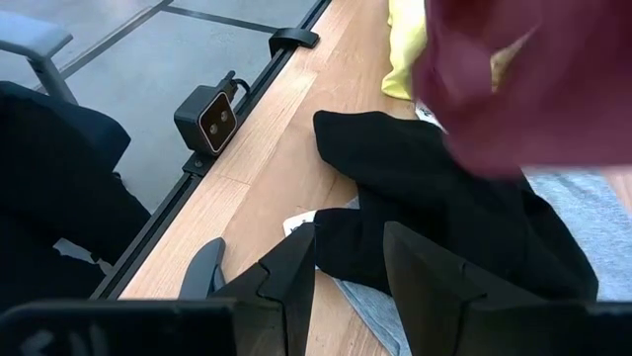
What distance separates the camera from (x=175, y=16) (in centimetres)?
209.6

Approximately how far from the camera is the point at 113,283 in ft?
0.78

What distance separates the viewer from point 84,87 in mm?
1682

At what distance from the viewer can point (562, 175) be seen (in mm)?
283

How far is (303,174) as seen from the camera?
29.3 centimetres

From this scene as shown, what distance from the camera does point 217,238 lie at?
0.801 ft

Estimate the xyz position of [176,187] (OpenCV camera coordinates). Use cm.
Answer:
(-12.7, 0.6, 28.8)

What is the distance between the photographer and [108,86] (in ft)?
5.51

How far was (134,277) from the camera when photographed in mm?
239

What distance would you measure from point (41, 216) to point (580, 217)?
0.73 meters

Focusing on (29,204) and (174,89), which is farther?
(174,89)

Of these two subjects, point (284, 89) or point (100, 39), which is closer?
point (284, 89)

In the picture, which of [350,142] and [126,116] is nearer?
[350,142]

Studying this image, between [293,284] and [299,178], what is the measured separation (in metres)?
0.23

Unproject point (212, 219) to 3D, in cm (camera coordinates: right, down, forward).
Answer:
(-8.7, 3.2, 26.7)

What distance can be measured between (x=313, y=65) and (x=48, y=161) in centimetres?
47.4

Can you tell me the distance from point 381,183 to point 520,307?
7.88 inches
